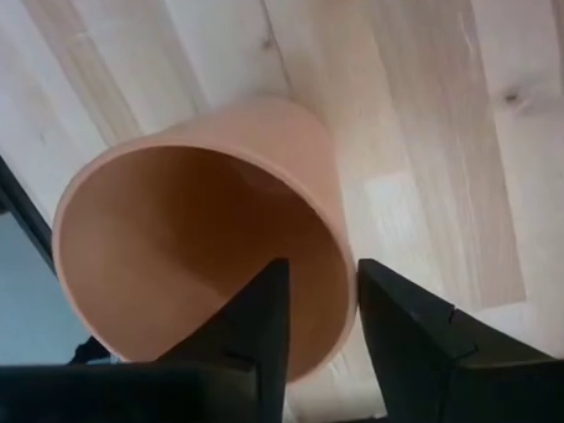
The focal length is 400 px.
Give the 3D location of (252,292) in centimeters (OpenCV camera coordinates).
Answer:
(-0.6, 1.6, 8.2)

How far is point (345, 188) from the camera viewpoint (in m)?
0.223

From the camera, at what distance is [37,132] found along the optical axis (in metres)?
0.241

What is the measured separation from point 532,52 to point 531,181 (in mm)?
64

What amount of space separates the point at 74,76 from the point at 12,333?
6.087ft

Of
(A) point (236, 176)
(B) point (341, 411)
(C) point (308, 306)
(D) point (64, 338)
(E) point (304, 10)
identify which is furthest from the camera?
(D) point (64, 338)

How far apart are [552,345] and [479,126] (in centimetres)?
15.5

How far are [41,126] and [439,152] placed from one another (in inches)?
8.88

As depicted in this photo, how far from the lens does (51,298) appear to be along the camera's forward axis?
155.6 centimetres

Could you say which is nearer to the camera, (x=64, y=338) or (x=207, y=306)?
(x=207, y=306)

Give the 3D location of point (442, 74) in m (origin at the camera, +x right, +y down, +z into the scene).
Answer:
(0.077, -0.065, 0.188)

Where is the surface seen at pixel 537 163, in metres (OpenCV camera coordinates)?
(0.130, -0.024, 0.199)

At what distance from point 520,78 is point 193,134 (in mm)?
164

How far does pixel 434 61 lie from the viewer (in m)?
0.186

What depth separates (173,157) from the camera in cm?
15.9

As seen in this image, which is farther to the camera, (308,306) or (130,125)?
(130,125)

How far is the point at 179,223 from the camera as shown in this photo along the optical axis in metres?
0.170

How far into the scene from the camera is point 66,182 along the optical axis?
253mm

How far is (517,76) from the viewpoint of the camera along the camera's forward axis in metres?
0.182

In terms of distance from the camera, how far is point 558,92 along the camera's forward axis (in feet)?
0.597

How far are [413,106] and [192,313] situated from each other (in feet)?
0.464

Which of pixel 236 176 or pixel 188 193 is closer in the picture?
pixel 188 193

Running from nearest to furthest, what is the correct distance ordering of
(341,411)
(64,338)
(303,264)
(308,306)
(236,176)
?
(308,306)
(303,264)
(236,176)
(341,411)
(64,338)
